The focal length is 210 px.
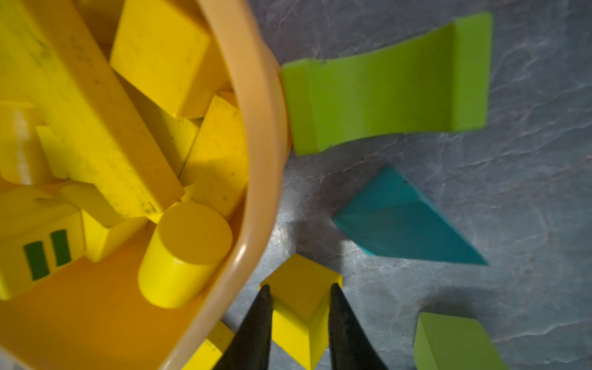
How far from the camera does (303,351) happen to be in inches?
3.62

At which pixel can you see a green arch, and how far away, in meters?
[384,86], 0.076 meters

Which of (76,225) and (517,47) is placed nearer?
(517,47)

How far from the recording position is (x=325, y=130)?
7.5 cm

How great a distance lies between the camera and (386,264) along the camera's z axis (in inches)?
4.44

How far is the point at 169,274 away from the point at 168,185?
0.034 metres

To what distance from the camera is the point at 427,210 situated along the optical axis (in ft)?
0.198

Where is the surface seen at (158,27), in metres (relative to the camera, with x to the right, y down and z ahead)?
(-0.046, -0.047, 0.068)

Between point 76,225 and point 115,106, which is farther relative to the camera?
point 76,225

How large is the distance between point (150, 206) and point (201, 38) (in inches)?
2.46

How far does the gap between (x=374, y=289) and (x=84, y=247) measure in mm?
158

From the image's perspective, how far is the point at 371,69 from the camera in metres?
0.075

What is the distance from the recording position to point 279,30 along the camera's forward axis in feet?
0.287

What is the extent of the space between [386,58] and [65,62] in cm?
10.4

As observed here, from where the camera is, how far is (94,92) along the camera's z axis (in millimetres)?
70

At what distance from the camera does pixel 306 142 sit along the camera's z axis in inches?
2.86

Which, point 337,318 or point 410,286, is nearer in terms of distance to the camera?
point 337,318

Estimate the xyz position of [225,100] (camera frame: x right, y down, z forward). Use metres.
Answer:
(-0.029, -0.029, 0.083)
